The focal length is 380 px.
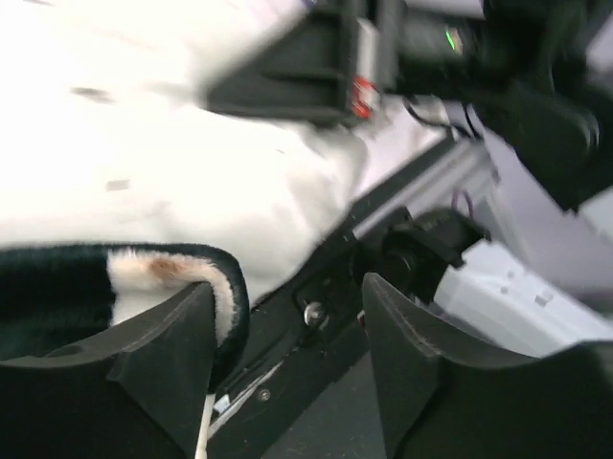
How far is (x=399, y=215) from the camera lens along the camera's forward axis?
486 millimetres

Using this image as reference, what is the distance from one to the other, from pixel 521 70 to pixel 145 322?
229 millimetres

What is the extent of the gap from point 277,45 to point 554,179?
0.559 ft

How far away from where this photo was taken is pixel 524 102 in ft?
0.632

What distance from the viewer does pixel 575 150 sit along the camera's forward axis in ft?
0.599

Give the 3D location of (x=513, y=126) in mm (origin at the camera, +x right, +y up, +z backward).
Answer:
(111, 58, -202)

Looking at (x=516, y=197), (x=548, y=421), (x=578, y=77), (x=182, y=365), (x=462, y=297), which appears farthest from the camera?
(x=516, y=197)

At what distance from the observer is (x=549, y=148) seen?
7.54 inches

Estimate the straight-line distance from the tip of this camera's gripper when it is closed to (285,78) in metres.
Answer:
0.121

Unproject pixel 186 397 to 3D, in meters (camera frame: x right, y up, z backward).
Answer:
(-0.034, -0.044, -0.101)

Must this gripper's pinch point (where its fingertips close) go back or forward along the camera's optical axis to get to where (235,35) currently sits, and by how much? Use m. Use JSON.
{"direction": "forward", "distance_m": 0.058}

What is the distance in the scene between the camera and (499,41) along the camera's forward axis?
21.3 centimetres

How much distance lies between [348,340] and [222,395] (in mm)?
151

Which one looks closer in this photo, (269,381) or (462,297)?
(462,297)

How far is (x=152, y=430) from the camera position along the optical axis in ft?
0.264

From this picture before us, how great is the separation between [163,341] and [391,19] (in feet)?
0.628

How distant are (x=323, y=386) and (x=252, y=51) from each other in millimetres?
340

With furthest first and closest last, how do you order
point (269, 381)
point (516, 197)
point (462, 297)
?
1. point (516, 197)
2. point (269, 381)
3. point (462, 297)

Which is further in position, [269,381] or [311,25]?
[269,381]

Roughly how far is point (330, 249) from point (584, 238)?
39.3 centimetres

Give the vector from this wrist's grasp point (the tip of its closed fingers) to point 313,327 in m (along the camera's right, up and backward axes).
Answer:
(0.011, -0.083, -0.259)

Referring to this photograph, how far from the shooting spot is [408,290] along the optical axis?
339 mm

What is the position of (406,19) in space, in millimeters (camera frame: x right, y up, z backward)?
(53, 118, -205)

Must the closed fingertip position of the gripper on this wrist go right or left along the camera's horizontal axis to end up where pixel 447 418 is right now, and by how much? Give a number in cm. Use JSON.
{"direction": "right", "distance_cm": 2.9}

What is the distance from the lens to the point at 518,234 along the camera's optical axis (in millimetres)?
613

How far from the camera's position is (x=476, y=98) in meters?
0.224

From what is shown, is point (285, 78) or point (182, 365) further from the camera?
point (285, 78)
